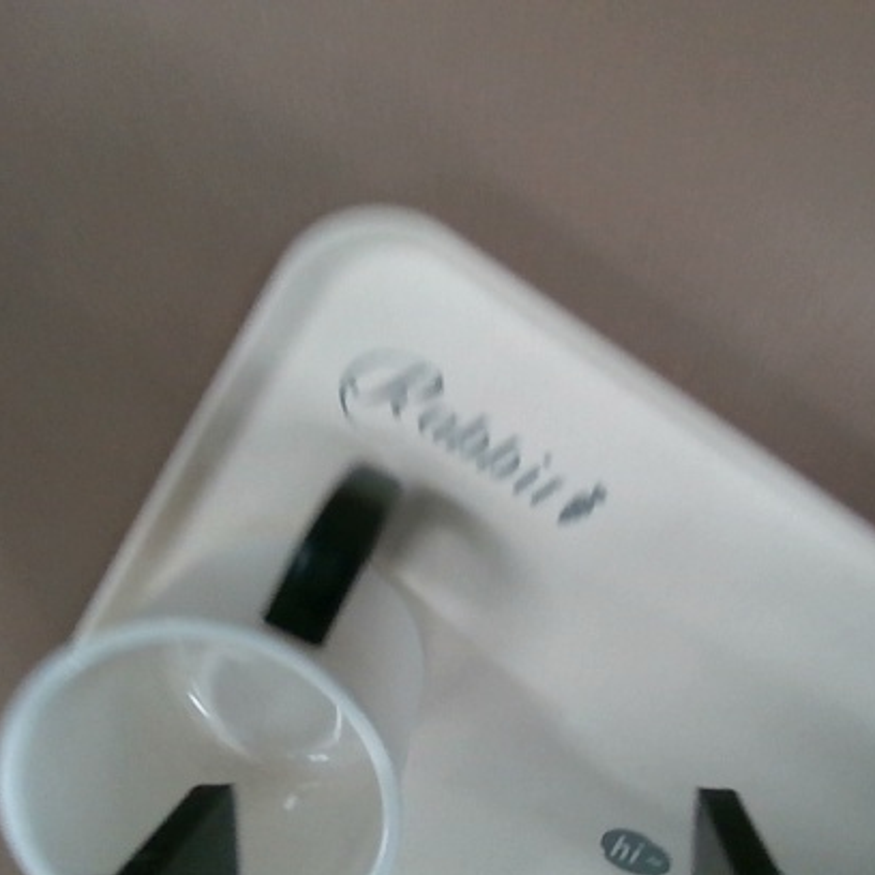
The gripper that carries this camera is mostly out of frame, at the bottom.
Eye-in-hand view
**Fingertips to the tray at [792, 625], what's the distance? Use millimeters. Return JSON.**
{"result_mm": 145}

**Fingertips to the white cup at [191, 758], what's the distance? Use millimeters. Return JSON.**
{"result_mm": 132}

